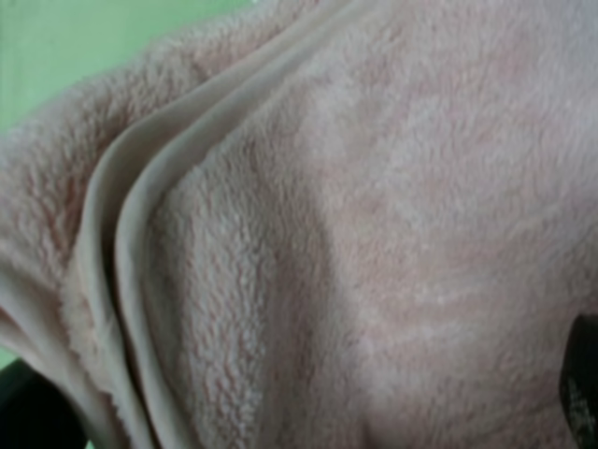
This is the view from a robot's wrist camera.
How far into the scene is the surface at x=534, y=384, counting from the camera? No need to be exact.

approx. 11 cm

Need depth of the surface at x=19, y=93 from the camera. No need to be exact.

approx. 20 cm

The surface at x=29, y=89 or the surface at x=553, y=366, farther from camera?

the surface at x=29, y=89

Depth of the surface at x=61, y=36 minus depth of the surface at x=511, y=397? No need to be exact.

approx. 9 cm

Estimate the camera's range to the surface at x=17, y=73. No need to be exact.

approx. 20 cm

Quick check: how far is the surface at x=17, y=73 from the surface at x=553, y=366? No need to be exact.

approx. 19 cm

